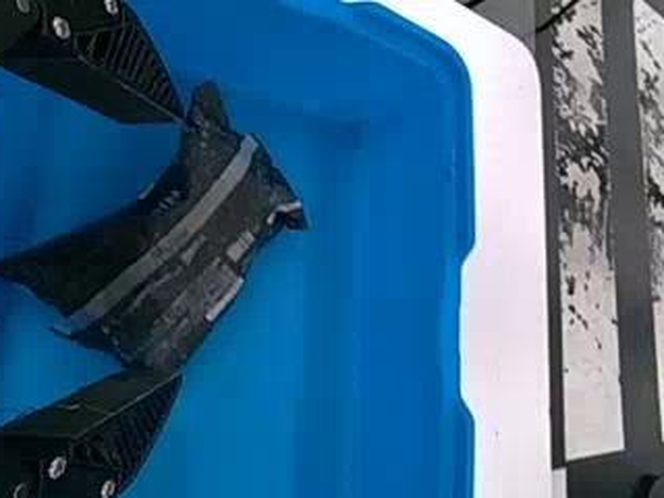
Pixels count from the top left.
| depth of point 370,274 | 27.2 cm. |
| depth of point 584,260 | 175.8 cm. |
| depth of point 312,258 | 27.7 cm. |
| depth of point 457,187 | 24.5 cm. |
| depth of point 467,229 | 24.1 cm. |
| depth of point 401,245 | 25.9 cm. |
